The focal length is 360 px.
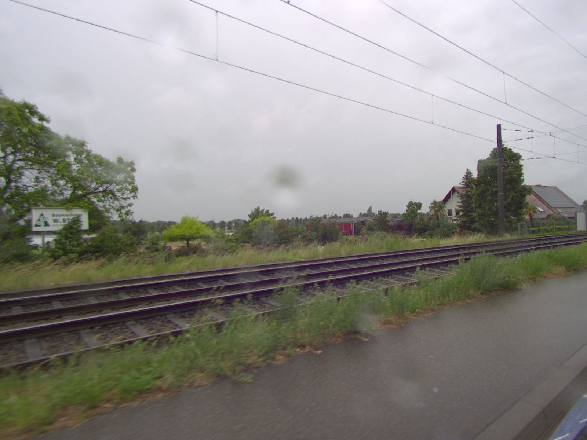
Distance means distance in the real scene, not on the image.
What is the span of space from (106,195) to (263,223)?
53.2 ft

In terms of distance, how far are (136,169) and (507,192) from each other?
28873 mm

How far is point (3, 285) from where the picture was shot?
9.13 metres

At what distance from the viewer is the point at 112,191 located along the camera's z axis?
998 inches

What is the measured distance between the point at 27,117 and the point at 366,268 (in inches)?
815

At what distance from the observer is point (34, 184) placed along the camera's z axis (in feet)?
77.9

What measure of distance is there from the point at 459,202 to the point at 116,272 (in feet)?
173

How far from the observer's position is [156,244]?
28.1 m

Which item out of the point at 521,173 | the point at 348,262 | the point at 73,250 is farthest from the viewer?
the point at 521,173

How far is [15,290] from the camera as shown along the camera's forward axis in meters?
9.14

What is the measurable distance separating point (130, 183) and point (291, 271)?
17.2 metres

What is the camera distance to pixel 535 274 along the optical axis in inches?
312

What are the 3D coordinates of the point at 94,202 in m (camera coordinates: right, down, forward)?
(-13.51, -1.16, 25.17)

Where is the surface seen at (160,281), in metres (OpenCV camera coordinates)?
(-3.45, 1.53, 9.63)

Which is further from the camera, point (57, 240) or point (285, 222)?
point (285, 222)

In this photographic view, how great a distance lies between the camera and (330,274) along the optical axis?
11.4 m

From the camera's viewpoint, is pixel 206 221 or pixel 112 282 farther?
pixel 206 221

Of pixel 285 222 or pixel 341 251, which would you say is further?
pixel 285 222

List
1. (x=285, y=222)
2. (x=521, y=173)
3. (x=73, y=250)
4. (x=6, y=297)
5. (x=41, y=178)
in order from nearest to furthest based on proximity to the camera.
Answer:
(x=6, y=297), (x=73, y=250), (x=41, y=178), (x=521, y=173), (x=285, y=222)

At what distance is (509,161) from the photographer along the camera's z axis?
30818mm

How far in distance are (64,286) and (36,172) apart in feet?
54.4

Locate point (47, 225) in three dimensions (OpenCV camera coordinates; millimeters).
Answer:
(-12508, 255, 18902)

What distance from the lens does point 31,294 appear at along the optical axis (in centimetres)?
866
